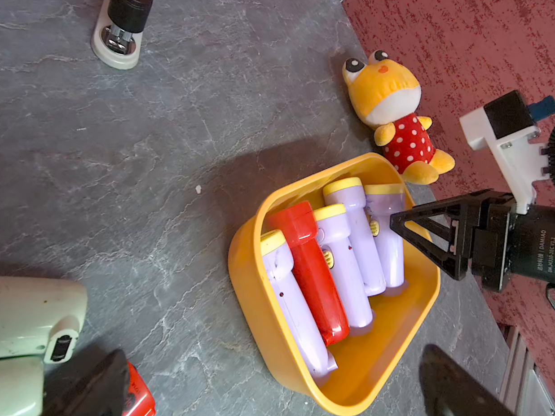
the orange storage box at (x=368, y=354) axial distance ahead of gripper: 12 cm.
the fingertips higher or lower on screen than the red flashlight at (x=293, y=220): Lower.
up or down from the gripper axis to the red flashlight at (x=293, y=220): Down.
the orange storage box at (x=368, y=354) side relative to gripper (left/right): Right.
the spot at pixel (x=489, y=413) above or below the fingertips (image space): Below.
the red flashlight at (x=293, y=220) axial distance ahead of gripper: 17 cm.
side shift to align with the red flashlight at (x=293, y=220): Right by 2 cm.
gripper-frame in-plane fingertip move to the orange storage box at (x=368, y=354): Right by 9 cm / down by 16 cm.
